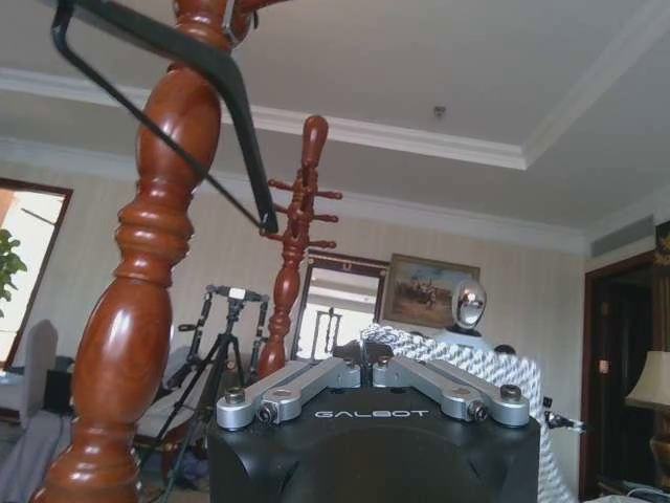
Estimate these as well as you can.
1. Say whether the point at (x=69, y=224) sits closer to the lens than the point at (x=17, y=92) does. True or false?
False
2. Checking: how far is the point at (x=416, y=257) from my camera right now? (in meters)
Close to 3.77 meters.
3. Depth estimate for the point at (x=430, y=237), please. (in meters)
Looks like 3.84 meters.
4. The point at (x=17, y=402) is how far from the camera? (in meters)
The point at (x=17, y=402) sits about 2.77 meters away.
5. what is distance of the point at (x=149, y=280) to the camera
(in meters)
It's about 0.40 meters away.
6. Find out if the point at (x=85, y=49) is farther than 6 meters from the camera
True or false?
False
